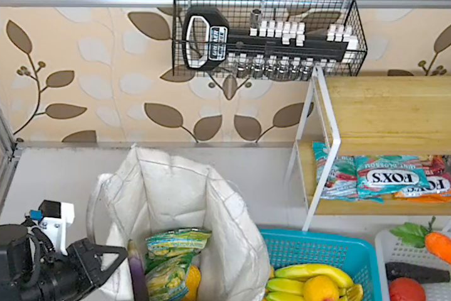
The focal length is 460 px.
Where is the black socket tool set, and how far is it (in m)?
(275, 48), 0.843 m
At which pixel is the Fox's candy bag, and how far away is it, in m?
(384, 178), 0.882 m
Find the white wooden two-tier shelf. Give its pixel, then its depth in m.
(368, 146), 0.762 m
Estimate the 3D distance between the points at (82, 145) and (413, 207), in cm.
82.3
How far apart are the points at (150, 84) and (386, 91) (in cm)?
53.7
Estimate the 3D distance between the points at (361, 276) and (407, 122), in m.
0.309
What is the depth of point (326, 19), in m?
0.960
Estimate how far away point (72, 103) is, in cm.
116.4
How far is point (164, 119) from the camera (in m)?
1.202
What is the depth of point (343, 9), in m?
0.936
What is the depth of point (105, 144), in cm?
125.2
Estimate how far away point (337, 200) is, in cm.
89.4
